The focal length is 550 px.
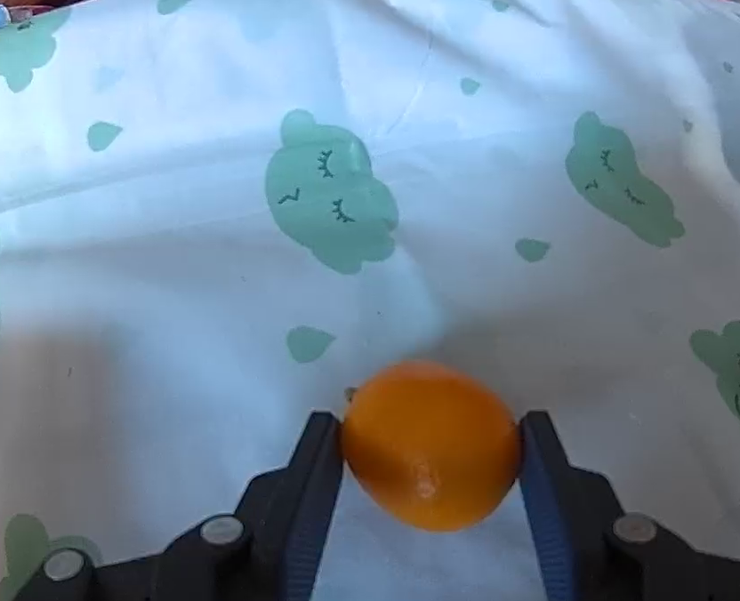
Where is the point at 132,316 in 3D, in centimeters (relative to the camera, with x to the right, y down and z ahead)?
(-7.3, 0.5, 15.6)

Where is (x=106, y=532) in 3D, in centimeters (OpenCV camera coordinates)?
(-6.7, 5.8, 11.6)

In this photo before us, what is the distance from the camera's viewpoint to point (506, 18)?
20.6 centimetres

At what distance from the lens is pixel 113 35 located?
0.176m

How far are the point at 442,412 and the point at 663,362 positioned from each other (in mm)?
89

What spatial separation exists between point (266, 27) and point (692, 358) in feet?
0.632

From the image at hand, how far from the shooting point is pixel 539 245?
185mm

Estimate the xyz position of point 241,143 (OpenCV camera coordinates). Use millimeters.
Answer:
(-48, -57, 190)

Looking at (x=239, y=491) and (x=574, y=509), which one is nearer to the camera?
(x=574, y=509)

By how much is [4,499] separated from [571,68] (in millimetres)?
260

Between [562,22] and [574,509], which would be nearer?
[574,509]

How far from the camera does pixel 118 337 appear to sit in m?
0.151

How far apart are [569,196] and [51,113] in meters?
0.206

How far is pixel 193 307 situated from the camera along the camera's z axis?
159 millimetres

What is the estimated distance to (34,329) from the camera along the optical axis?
0.496ft

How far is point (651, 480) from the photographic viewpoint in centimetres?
12.6

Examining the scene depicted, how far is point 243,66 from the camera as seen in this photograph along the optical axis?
187 mm

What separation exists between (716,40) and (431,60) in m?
0.173

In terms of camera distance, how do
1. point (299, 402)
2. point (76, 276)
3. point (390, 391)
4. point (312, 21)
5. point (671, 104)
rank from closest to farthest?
point (390, 391) < point (299, 402) < point (76, 276) < point (312, 21) < point (671, 104)

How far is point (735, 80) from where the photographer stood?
22.8 centimetres

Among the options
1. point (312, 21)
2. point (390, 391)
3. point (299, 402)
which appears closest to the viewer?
point (390, 391)

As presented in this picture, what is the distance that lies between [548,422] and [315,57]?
0.156 m

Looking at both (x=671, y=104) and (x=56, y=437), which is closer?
(x=56, y=437)
